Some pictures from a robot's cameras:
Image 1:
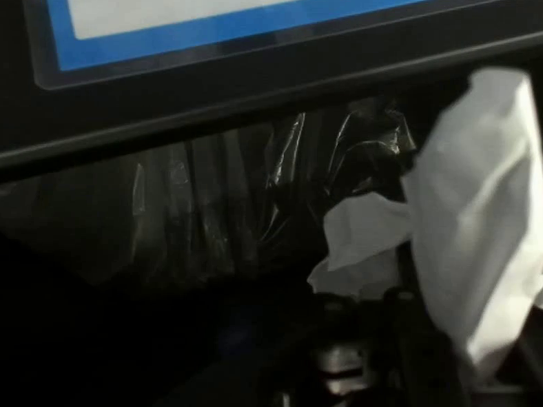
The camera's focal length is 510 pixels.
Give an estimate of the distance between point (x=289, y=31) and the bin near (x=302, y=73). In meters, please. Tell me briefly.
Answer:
Roughly 0.017m.
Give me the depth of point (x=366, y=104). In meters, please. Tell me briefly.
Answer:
Depth: 0.549m.
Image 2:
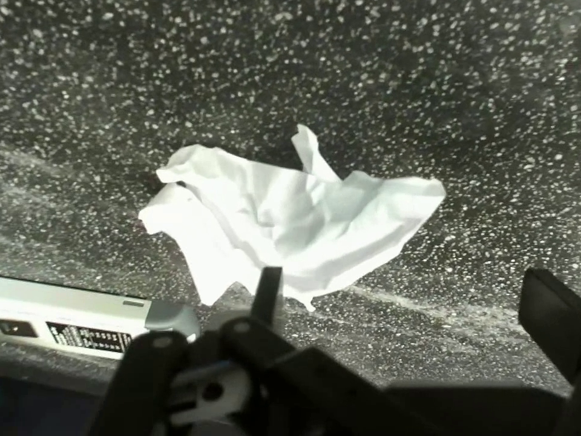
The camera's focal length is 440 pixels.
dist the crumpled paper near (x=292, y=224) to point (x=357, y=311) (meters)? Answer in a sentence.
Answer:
That's roughly 0.132m.
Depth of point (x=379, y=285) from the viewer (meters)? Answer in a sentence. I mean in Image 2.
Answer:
I'd estimate 0.313m.
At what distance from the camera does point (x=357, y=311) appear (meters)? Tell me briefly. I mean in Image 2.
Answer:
Close to 0.344m.
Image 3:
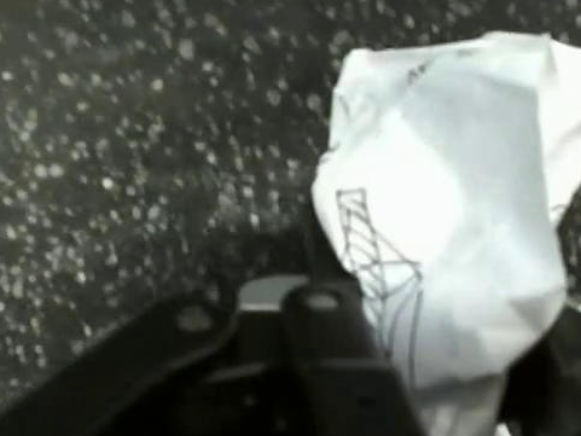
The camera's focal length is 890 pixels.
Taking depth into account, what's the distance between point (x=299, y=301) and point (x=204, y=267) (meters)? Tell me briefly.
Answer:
approx 0.061m
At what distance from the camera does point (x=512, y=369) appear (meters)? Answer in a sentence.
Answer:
Point (x=512, y=369) sits about 0.132m away.
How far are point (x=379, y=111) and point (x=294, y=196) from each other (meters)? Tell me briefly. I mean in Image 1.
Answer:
~0.134m
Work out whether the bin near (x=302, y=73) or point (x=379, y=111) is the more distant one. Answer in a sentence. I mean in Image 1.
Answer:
Point (x=379, y=111) is the more distant one.
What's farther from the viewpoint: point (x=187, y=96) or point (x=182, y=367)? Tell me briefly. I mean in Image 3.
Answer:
Probably point (x=187, y=96).
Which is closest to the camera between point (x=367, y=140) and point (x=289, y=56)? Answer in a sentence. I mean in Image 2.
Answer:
That's point (x=289, y=56).
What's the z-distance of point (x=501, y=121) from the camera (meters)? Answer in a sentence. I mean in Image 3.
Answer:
Point (x=501, y=121) sits about 0.134m away.
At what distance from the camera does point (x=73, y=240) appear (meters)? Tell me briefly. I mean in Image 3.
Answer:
Approximately 0.175m.
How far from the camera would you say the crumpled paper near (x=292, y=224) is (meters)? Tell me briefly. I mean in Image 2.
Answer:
0.244m, roughly.
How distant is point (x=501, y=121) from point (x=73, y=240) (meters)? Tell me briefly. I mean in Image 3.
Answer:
Looks like 0.087m.
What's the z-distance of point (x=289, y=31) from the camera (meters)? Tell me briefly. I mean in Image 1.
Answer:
0.179m or so.
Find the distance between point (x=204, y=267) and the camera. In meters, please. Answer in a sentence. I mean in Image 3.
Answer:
I'd estimate 0.179m.
